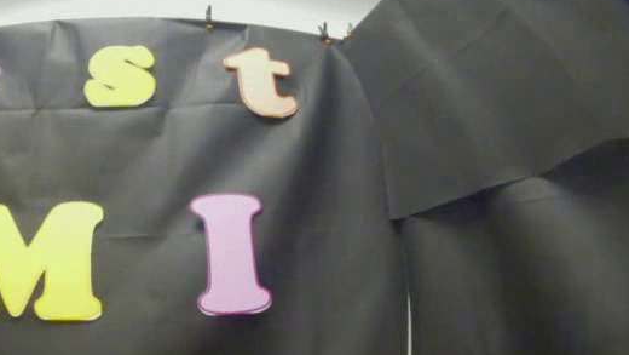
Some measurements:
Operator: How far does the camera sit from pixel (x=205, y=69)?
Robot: I'd say 105.0 cm.
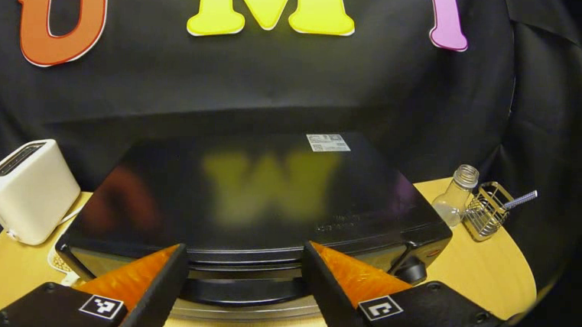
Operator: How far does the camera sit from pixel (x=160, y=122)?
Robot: I'd say 42.1 cm.
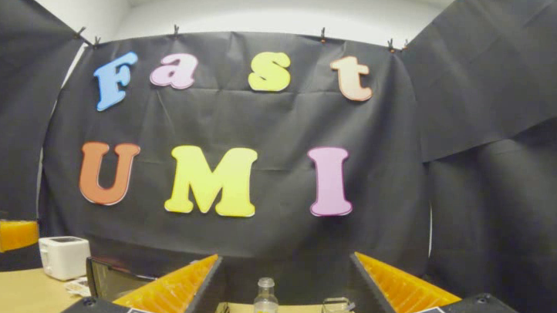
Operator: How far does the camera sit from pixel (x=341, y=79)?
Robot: I'd say 108.2 cm.
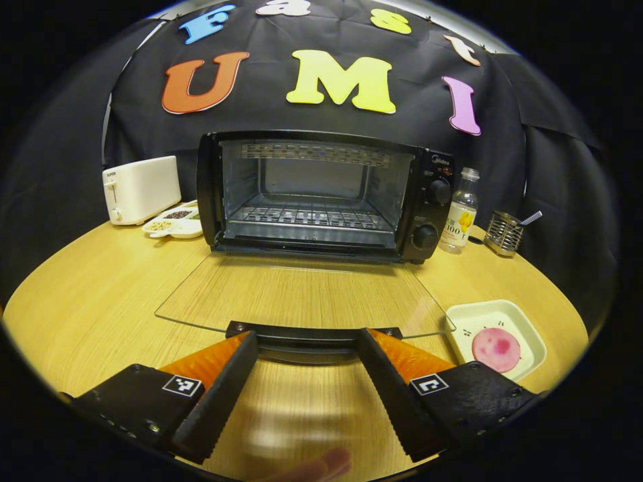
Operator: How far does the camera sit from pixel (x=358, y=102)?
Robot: I'd say 49.6 cm.
